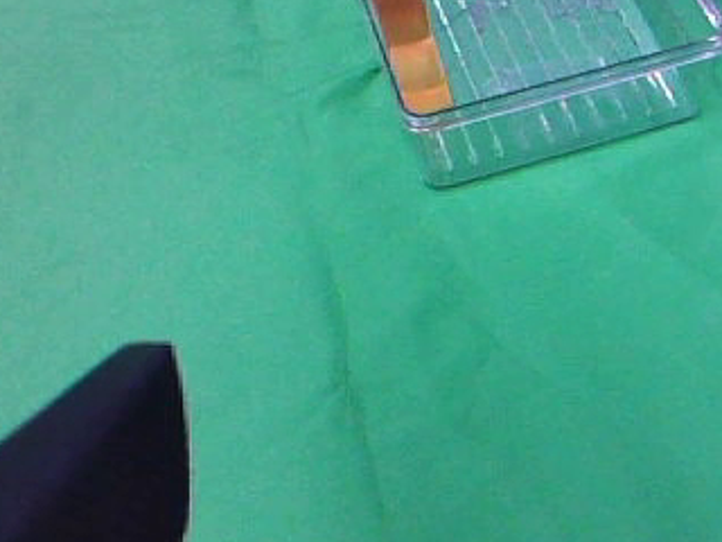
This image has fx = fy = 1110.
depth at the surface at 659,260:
413 millimeters
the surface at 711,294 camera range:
402 millimeters
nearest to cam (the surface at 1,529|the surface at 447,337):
the surface at 1,529
